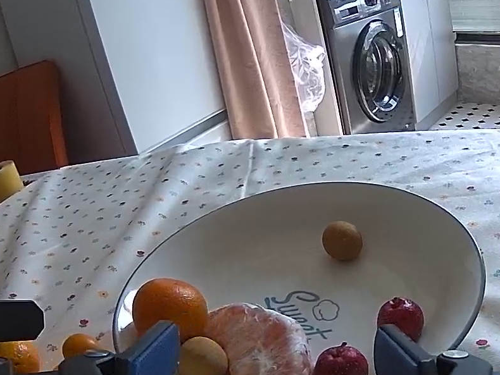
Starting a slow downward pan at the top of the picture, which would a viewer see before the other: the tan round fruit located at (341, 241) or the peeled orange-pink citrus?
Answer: the tan round fruit
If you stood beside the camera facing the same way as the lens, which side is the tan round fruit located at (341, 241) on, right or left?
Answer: right
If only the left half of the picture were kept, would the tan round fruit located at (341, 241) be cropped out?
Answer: yes
